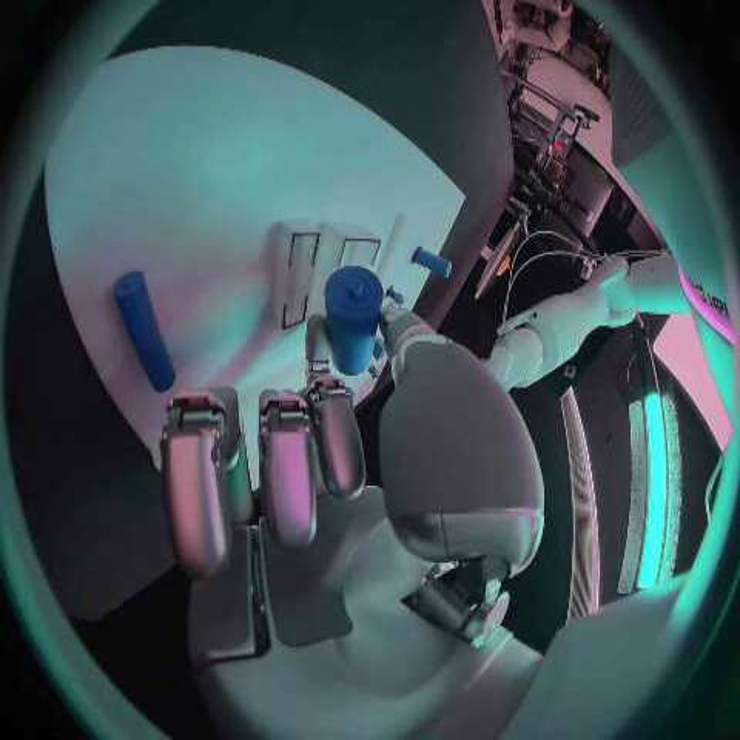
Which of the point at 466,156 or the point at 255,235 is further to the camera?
the point at 466,156

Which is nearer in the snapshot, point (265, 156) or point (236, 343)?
point (265, 156)

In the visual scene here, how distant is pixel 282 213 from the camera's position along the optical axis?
0.096m

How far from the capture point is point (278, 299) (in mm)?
125

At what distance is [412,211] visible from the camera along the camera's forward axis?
0.594 feet

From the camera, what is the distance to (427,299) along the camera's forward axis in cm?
41.4

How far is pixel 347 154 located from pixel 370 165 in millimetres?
23

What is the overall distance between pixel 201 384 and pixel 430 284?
1.221 feet

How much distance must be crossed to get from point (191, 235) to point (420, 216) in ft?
0.679

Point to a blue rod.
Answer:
[141,327]

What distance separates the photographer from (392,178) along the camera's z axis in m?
0.135

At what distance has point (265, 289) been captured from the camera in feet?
0.387

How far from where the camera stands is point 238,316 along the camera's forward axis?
112mm

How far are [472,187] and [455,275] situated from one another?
0.244m

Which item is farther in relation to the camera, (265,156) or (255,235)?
(255,235)

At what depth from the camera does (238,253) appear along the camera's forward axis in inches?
3.54

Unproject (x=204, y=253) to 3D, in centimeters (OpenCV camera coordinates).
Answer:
(-7.7, -4.4, 7.5)

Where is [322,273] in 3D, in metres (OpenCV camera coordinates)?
(-0.028, -0.051, 0.129)
